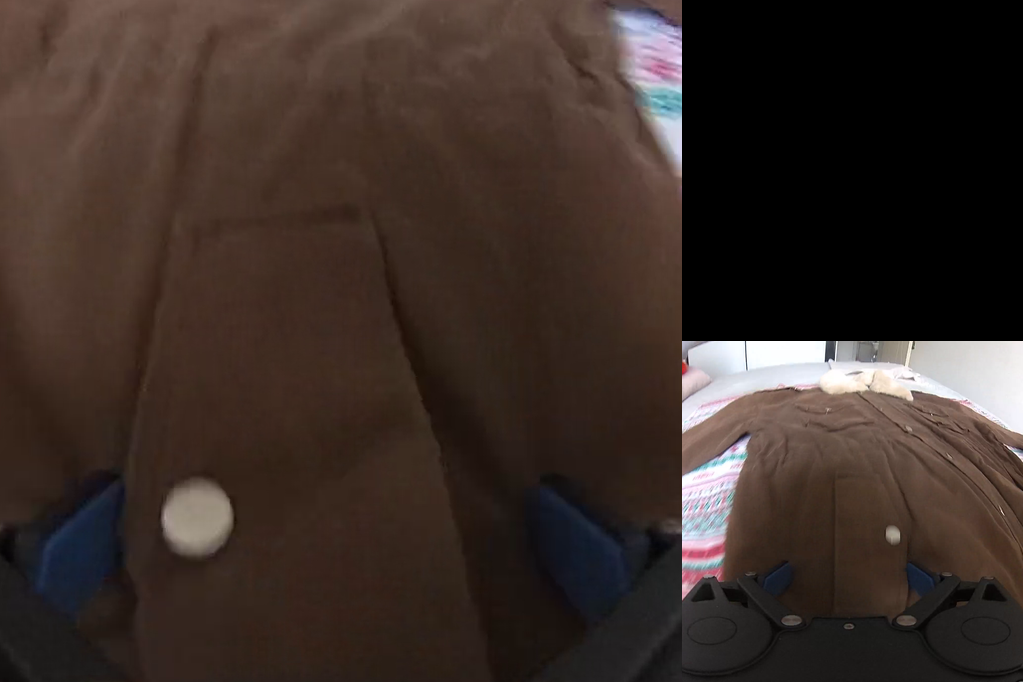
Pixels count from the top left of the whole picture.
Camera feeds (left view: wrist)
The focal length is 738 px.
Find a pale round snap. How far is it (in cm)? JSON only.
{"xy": [199, 518], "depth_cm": 12.3}
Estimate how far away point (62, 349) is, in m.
0.158
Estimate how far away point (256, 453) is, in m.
0.131
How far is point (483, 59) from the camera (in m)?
0.208
